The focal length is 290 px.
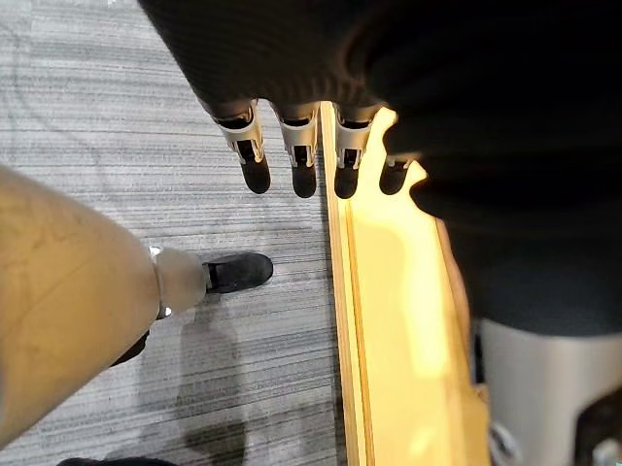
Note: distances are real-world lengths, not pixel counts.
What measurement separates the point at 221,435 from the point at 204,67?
0.584 metres

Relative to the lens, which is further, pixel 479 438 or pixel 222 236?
pixel 222 236

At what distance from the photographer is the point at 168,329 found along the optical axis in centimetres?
49.4

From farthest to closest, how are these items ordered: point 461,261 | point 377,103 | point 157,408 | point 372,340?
point 157,408 > point 372,340 > point 377,103 > point 461,261

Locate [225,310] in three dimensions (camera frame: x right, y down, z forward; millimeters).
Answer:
(-168, 121, 521)

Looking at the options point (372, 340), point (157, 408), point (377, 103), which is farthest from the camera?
point (157, 408)

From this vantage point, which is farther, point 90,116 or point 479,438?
point 90,116

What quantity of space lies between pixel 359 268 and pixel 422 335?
12.6cm

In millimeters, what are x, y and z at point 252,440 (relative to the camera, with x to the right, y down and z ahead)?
(-118, 344, 510)

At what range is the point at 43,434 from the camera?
0.436 meters

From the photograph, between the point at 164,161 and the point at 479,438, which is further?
the point at 164,161

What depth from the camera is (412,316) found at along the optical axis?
1.295ft

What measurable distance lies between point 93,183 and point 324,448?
0.620m

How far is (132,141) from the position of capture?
1.697ft

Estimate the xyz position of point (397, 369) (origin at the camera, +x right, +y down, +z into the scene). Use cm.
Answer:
(10.1, 16.6, 38.2)

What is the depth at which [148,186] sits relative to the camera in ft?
1.691

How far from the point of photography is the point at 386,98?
61 millimetres

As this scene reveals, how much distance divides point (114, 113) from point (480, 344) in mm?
653

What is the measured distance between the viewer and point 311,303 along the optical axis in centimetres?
56.3

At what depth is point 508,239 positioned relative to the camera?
51mm

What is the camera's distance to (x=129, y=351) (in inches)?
8.46

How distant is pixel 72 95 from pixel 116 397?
521mm

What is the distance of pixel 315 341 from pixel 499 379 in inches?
20.47
